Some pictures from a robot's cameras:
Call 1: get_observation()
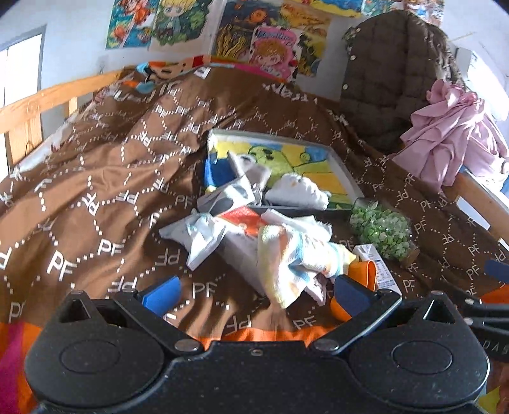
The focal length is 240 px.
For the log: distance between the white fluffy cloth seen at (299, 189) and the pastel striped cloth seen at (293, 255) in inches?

Approximately 8.0 inches.

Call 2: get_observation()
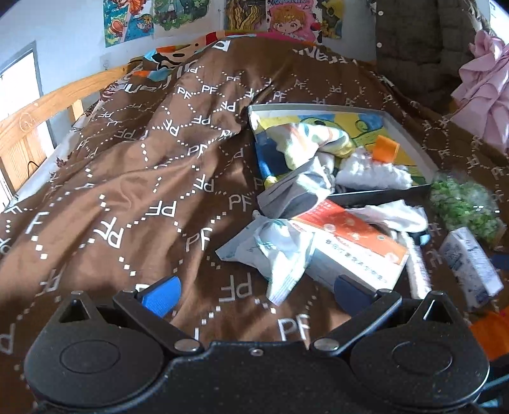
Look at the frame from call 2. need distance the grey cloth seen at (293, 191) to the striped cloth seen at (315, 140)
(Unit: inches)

Approximately 6.0 inches.

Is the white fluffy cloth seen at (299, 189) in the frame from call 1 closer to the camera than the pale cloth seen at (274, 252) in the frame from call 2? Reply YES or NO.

NO.

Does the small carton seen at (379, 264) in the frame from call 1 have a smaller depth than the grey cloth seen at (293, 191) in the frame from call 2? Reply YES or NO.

NO.

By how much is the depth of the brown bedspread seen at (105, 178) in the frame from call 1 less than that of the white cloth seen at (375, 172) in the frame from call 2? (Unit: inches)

1.8 inches.

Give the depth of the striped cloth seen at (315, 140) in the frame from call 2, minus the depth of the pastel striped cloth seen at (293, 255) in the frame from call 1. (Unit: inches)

2.7 inches.

